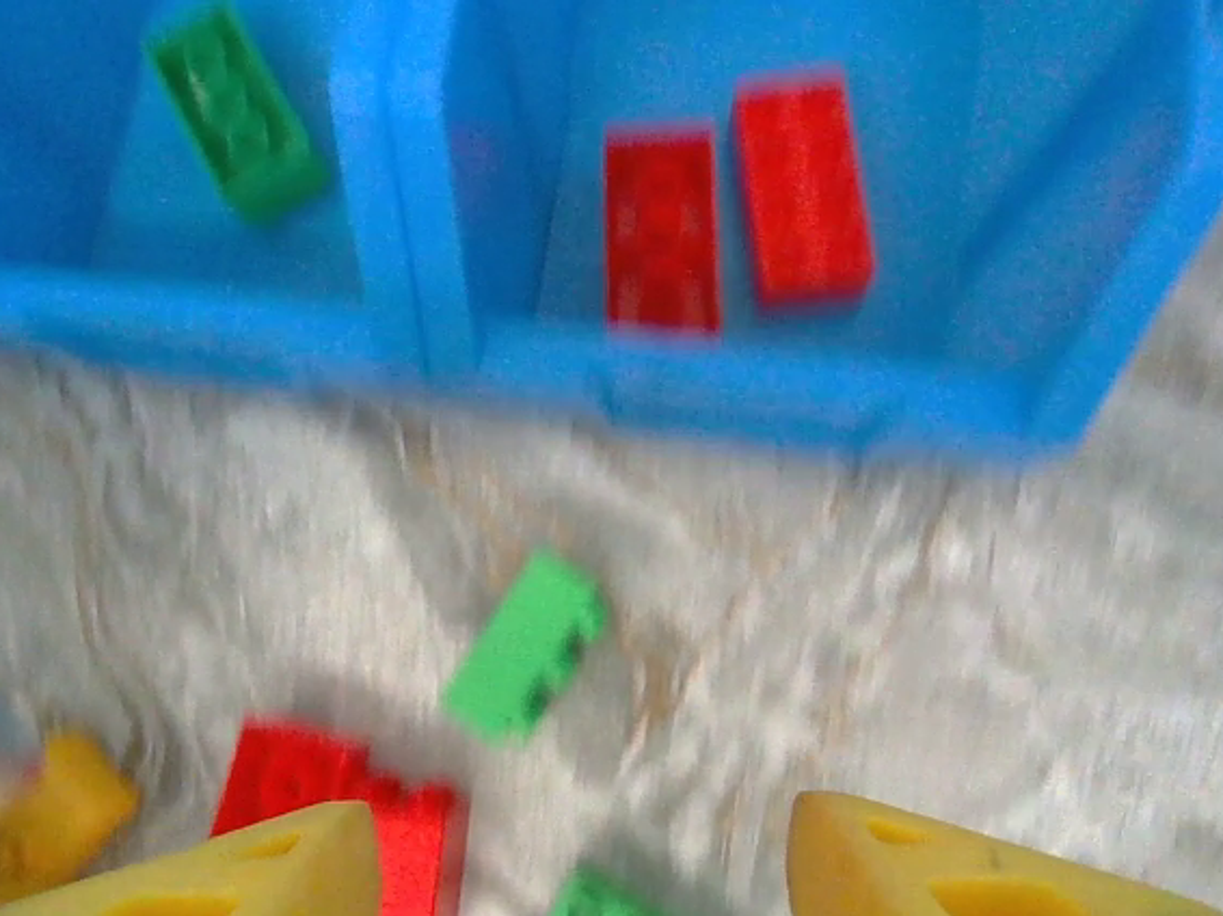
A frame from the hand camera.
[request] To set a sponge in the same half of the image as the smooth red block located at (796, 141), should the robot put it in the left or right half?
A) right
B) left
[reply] A)
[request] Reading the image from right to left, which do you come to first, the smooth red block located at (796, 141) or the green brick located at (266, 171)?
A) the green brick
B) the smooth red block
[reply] B)
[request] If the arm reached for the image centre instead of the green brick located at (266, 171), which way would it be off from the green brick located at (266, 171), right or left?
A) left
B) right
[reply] B)
